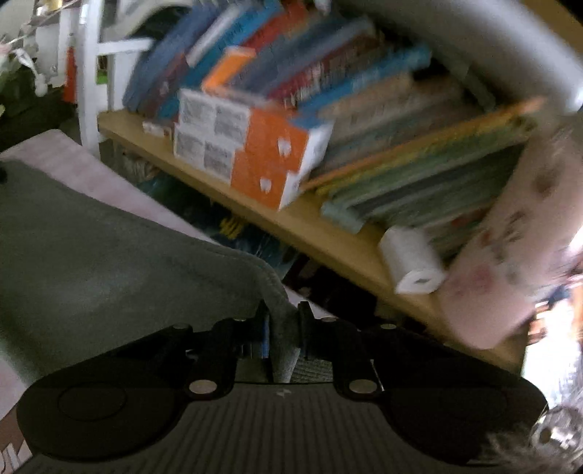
### Figure out whether the wooden shelf at (291, 226) or the white charger at (411, 263) is nearer the camera.
The white charger

### Figure out whether the spot at pixel (495, 246) or the spot at pixel (385, 264) is nearer the camera.
The spot at pixel (495, 246)

### Figure out whether the spot at pixel (102, 223) or the spot at pixel (141, 161) is nearer the camera.
The spot at pixel (102, 223)

### Figure out whether the spot at pixel (406, 148) or the spot at pixel (474, 392) is nearer the camera.
The spot at pixel (474, 392)

